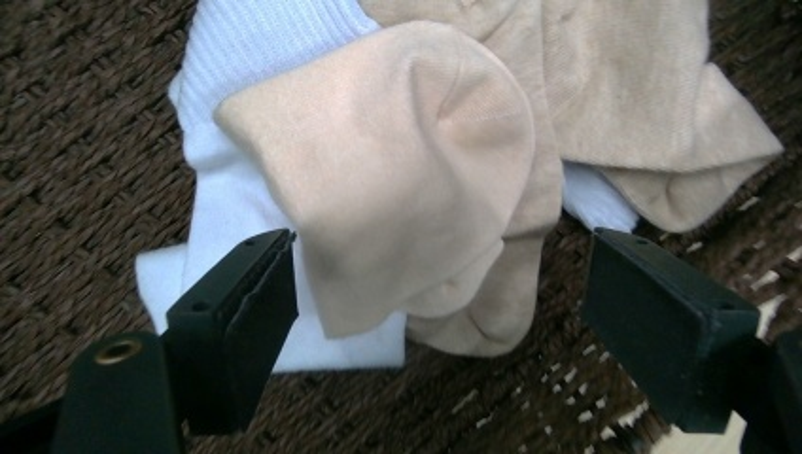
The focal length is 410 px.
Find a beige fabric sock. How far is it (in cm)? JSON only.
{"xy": [384, 133], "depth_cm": 11.6}
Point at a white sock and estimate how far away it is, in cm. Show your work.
Position in the image: (594, 203)
Edges: (578, 221), (608, 184)
Size in pixels = √((608 − 578)² + (221 − 184)²) = 48 px
True size ≈ 1.8 cm
Depth = focal length × true size ÷ size in pixels = 410 × 1.8 ÷ 48 = 15.4 cm
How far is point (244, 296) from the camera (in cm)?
7.6
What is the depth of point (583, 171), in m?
0.159
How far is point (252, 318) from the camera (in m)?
0.076
